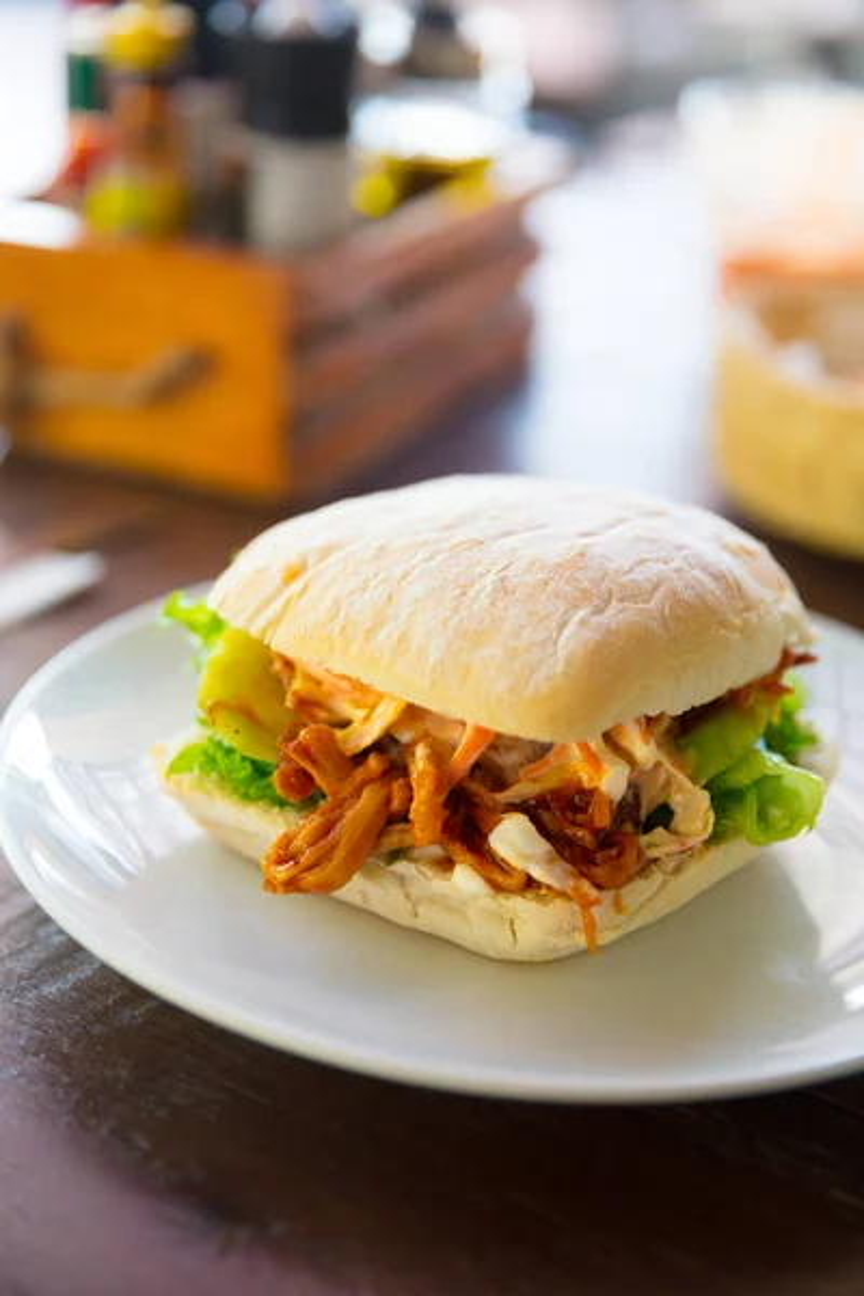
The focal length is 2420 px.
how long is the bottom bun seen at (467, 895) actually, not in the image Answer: 5 inches
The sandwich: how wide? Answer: 5 inches
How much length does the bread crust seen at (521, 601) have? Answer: 5 inches
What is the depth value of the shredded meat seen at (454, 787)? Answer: 19 inches
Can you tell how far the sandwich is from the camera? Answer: 19 inches
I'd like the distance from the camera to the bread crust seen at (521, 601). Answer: 19 inches
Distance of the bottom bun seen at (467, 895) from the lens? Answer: 19 inches
